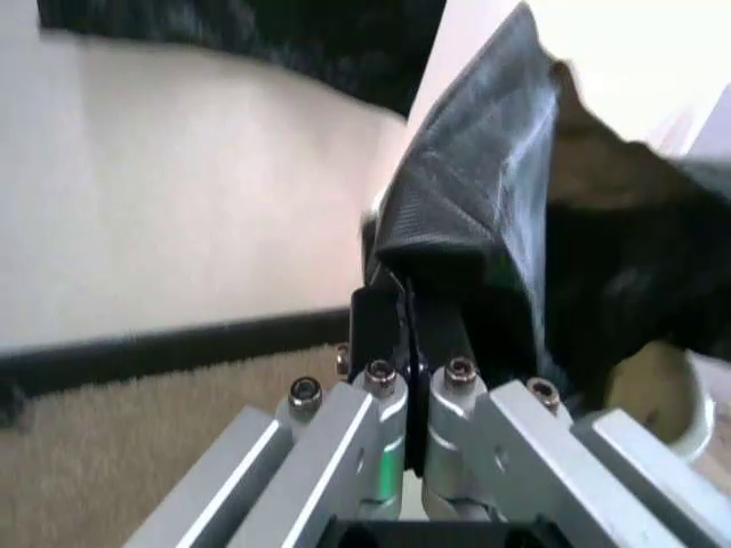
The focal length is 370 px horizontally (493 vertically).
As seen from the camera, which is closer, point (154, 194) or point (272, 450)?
point (272, 450)

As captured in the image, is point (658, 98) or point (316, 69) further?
point (658, 98)

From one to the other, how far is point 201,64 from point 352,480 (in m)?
0.345

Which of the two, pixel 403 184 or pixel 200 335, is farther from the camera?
pixel 200 335

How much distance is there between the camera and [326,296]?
1.798 ft

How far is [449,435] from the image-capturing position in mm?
89

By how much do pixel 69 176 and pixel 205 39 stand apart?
156 millimetres

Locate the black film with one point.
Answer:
(480,228)

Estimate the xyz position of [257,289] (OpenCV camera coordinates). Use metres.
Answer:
(-0.137, 0.010, 0.484)

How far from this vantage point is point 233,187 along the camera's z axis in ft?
1.325

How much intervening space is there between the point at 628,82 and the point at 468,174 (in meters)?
0.693

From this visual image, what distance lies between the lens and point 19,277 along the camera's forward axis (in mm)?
348

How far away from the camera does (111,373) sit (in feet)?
1.426

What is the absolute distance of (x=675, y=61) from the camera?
65.9 cm

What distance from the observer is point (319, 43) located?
0.344 m

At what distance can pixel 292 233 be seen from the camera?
46.7 centimetres

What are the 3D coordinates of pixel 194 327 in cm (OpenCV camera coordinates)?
(-21.2, 4.6, 46.6)

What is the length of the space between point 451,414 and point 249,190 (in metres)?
0.372
